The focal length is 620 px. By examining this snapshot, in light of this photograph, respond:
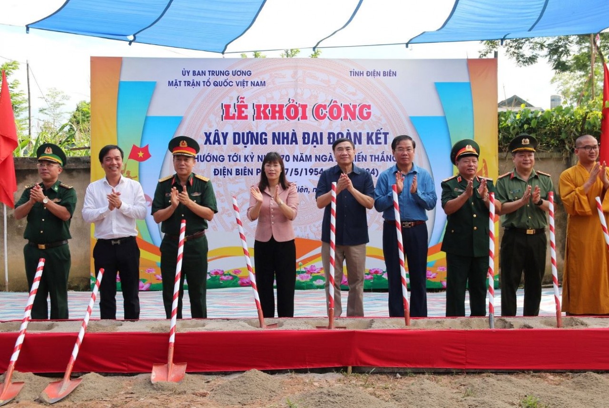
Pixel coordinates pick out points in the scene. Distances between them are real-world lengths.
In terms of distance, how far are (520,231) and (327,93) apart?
3.08m

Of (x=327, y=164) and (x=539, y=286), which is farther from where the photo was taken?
(x=327, y=164)

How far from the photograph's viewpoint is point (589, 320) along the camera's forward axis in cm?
385

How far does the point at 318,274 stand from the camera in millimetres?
6980

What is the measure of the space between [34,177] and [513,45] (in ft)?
32.2

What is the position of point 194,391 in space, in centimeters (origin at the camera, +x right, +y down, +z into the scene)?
(-55, 93, 310)

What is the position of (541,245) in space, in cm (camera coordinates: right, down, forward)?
(168, 30, 444)

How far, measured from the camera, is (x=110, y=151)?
4.38 m

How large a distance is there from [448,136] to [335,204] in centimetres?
365

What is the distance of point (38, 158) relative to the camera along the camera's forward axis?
14.9ft

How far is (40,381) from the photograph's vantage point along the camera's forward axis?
10.5 ft

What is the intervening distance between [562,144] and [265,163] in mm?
4376

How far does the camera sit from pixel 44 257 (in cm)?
441

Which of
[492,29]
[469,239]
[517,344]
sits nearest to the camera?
[517,344]

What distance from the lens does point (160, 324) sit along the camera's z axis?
3797 mm

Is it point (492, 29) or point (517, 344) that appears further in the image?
point (492, 29)

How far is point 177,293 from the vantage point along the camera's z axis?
3.47 m

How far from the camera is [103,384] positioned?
3.15 meters

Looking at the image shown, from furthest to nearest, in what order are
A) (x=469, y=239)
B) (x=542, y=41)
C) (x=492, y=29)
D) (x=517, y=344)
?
(x=542, y=41) → (x=492, y=29) → (x=469, y=239) → (x=517, y=344)

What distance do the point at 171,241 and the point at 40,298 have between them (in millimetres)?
1048

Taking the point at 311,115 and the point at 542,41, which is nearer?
the point at 311,115

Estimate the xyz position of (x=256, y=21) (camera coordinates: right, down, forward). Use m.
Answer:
(-0.45, -1.71, 5.82)

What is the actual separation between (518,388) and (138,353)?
6.52 ft
